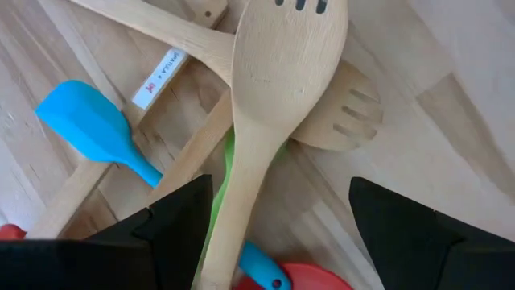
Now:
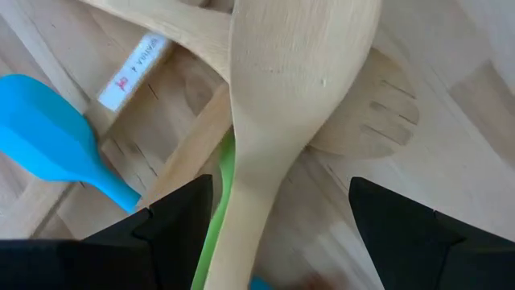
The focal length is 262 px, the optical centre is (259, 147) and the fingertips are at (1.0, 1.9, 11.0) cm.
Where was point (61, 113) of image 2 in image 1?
[106, 110]
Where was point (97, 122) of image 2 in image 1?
[131, 117]
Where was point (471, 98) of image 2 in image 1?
[435, 103]
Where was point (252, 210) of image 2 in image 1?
[246, 190]
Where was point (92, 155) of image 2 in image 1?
[127, 142]
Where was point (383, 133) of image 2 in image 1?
[352, 130]
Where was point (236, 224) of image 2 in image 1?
[233, 199]
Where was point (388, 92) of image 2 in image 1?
[356, 98]
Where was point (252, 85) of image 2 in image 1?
[249, 92]
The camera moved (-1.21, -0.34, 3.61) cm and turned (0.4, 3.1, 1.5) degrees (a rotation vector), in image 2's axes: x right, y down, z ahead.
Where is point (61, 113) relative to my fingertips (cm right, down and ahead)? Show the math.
Same point in image 1: (106, 110)
Lens distortion: small
Without the rotation = (106, 110) rotated by (-0.4, -3.1, -1.5) degrees = (86, 115)
Shift in x = 86 - 61 = 25 px
Pixels from centre = 86 - 259 = -173 px
Depth = (focal length · move right - pixels from centre · move ahead) / shift = (262 · (-1.21) - (-173) · 3.61) / 25 = (-317.02 - (-624.53)) / 25 = 307.51 / 25 = 12.3 cm
Right of the camera = (x - centre x) · depth / focal length = (61 - 259) · 12.3 / 262 = -9.3 cm
Down from the camera = (y - centre y) · depth / focal length = (113 - 147) · 12.3 / 262 = -1.6 cm
Offset = (right, down, depth) - fingertips = (-9.3, -1.6, 12.3) - (1.0, 1.9, 11.0) = (-10.3, -3.5, 1.3) cm
Between the fingers? no
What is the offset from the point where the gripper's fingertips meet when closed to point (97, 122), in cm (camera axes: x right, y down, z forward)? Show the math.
Same point in image 1: (131, 117)
Lens distortion: small
Without the rotation = (131, 117) rotated by (-0.4, -3.1, -1.5) degrees = (112, 122)
Shift in x = 112 - 97 = 15 px
Pixels from centre = 112 - 259 = -147 px
Depth = (focal length · move right - pixels from centre · move ahead) / shift = (262 · (-1.21) - (-147) · 3.61) / 15 = (-317.02 - (-530.67)) / 15 = 213.65 / 15 = 14.2 cm
Right of the camera = (x - centre x) · depth / focal length = (97 - 259) · 14.2 / 262 = -8.8 cm
Down from the camera = (y - centre y) · depth / focal length = (122 - 147) · 14.2 / 262 = -1.4 cm
Offset = (right, down, depth) - fingertips = (-8.8, -1.4, 14.2) - (1.0, 1.9, 11.0) = (-9.8, -3.3, 3.2) cm
Between the fingers? no
